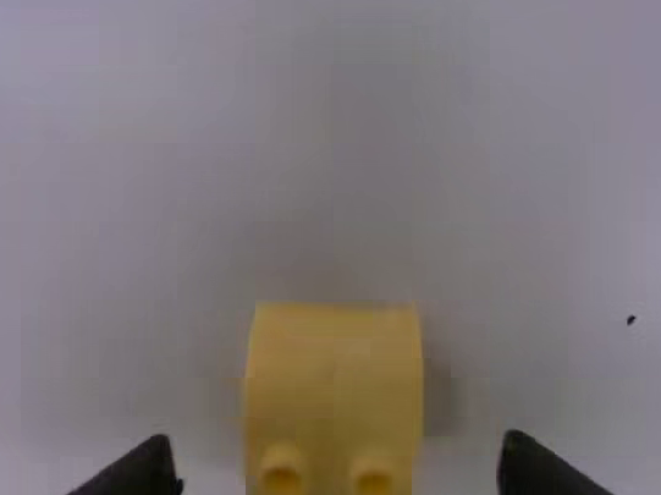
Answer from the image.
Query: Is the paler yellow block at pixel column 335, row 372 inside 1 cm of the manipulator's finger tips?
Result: no
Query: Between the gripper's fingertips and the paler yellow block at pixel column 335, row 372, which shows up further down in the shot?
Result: the gripper's fingertips
